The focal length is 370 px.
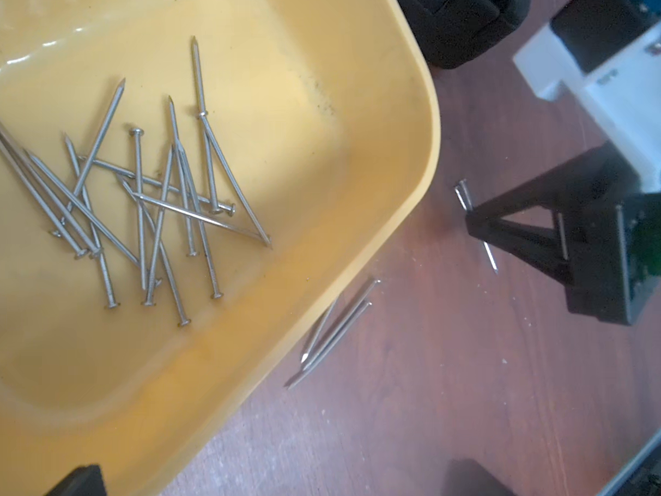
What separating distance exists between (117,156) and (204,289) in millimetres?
73

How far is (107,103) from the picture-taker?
0.162 meters

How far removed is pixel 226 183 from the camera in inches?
7.60

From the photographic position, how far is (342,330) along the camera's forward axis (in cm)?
23.0

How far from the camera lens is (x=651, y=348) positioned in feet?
1.555

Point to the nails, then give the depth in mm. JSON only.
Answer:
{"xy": [139, 195], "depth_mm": 161}

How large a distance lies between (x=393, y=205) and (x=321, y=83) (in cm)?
10.0

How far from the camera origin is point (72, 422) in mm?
140

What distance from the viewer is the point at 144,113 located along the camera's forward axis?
0.172 meters

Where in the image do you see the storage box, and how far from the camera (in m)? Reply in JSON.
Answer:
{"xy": [386, 100], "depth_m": 0.208}

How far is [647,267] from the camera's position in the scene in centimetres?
21.5

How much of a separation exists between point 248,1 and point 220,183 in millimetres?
103

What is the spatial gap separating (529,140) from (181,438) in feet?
1.211

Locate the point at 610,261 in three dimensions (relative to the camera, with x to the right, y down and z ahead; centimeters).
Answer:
(14.0, 0.7, 21.0)

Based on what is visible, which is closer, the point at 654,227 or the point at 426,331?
the point at 654,227

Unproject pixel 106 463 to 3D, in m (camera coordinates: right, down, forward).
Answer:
(-0.081, 0.072, 0.118)

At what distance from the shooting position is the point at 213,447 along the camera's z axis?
17.8 cm

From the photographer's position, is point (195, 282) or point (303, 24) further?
point (303, 24)

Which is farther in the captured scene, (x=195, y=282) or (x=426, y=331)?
(x=426, y=331)
